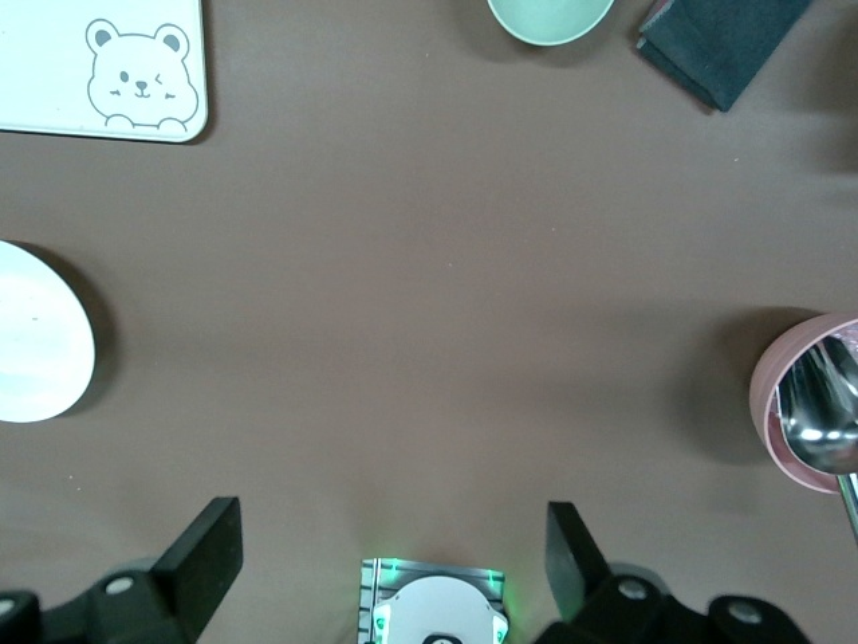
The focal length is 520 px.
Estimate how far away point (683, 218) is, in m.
0.546
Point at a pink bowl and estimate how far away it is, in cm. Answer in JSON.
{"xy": [802, 336], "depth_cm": 50.9}
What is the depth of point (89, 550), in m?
0.712
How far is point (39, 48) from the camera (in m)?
0.523
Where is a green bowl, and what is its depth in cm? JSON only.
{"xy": [543, 23], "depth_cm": 48.6}
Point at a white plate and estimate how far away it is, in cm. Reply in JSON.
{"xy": [46, 332], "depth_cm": 60.8}
